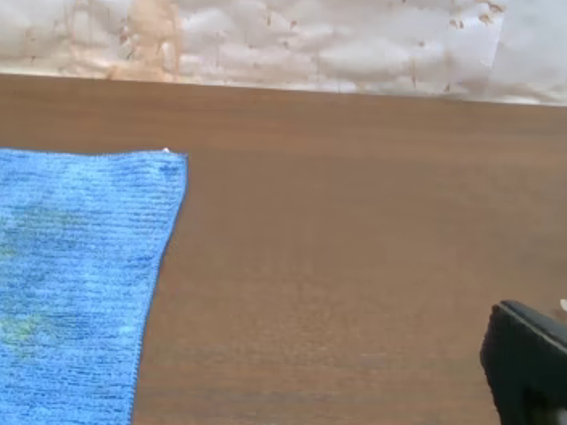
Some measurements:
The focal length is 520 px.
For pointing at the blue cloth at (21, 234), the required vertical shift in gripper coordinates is down.
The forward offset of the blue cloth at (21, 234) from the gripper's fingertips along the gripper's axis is 226 mm.
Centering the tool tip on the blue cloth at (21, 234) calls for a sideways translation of 158 mm to the left.
